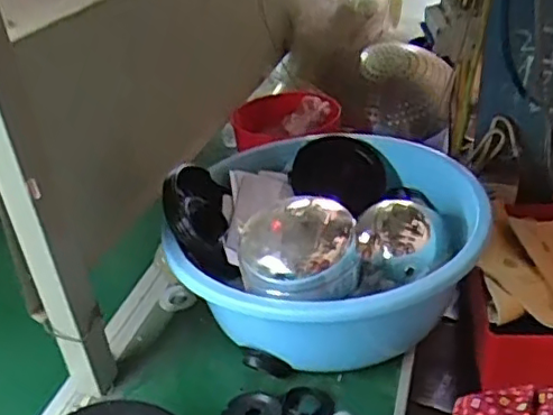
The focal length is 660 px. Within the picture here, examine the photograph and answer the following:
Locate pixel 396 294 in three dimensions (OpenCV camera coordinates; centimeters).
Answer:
(11.6, 8.4, 62.9)

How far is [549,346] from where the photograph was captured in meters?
0.764

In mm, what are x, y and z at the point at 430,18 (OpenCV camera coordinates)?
(259, -318, 1110)

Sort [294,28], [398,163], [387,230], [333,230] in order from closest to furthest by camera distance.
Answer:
1. [333,230]
2. [387,230]
3. [398,163]
4. [294,28]

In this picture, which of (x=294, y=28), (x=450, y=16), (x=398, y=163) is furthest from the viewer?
(x=294, y=28)

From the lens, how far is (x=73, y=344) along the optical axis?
2.317ft

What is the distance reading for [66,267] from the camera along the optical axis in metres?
0.654

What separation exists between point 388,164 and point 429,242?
0.231 metres

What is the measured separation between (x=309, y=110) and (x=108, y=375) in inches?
26.92

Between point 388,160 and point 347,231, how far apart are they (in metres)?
0.298

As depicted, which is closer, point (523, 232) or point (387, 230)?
point (387, 230)

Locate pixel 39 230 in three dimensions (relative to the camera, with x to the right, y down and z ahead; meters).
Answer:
(-0.217, 0.022, 0.624)

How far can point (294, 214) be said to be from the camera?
720mm

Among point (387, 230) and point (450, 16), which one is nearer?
point (387, 230)

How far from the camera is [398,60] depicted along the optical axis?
68.15 inches

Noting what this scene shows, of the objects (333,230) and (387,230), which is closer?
(333,230)

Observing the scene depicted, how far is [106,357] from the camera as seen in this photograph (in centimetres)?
75.3

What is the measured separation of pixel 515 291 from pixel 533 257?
13.7 cm

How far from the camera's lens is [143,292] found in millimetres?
908

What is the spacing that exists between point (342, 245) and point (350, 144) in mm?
313

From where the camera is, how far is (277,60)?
57.15 inches

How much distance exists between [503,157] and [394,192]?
282 millimetres

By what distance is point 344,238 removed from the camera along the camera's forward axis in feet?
2.266
